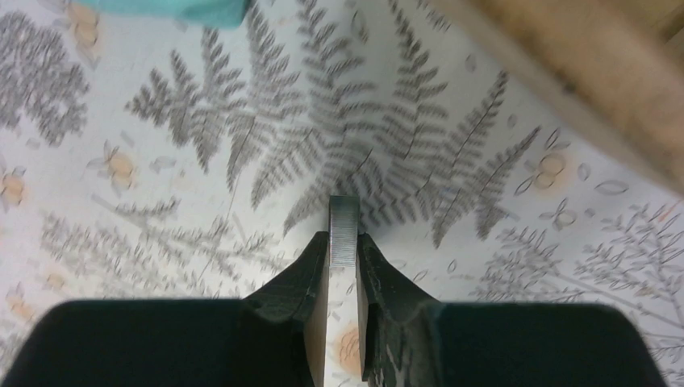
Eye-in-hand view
distance from camera to the point at (382, 166) in m? A rough figure will do. Digits only.
Answer:
0.14
What distance separates the point at (123, 266) from the camera in m? A rough figure will do. Digits only.
Answer:
0.18
Estimate the camera's range to the point at (393, 245). [m] A rough figure will do. Digits only.
Answer:
0.15
